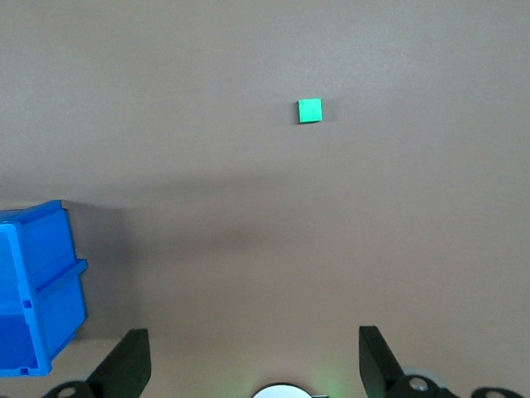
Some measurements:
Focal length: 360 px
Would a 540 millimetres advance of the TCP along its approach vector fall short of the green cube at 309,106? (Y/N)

N

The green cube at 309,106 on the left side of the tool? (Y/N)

N

